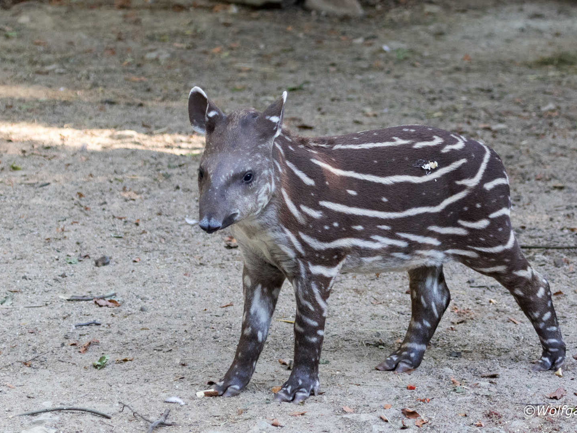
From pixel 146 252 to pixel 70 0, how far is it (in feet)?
44.5

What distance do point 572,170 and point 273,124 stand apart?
8.39 m

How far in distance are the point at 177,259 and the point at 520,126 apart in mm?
6982

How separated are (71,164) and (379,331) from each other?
578cm

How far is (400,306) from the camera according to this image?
10927 millimetres

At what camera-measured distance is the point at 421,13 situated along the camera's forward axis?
89.0 ft

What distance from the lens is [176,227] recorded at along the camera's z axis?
12947mm

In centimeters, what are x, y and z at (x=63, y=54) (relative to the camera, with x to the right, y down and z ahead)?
(-342, -246, 2146)

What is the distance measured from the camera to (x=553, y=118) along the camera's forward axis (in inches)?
708

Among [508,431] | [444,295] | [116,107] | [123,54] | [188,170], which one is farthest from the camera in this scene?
[123,54]

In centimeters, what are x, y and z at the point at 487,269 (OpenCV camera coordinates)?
(123, 33, 878)

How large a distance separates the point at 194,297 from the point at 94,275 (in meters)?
0.92

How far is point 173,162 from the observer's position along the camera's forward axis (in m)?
15.4

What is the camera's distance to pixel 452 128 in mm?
17231

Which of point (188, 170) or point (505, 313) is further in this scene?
point (188, 170)

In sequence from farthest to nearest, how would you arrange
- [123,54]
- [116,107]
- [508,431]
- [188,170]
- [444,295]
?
[123,54], [116,107], [188,170], [444,295], [508,431]

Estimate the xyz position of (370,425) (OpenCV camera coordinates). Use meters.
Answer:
(0.42, 1.07, 7.29)

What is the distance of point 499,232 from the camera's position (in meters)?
8.57

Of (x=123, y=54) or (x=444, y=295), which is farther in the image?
(x=123, y=54)

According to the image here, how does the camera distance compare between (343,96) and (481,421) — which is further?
(343,96)

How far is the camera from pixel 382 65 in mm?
22150

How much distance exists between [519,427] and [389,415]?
681 mm

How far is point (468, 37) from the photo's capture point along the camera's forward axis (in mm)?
24878
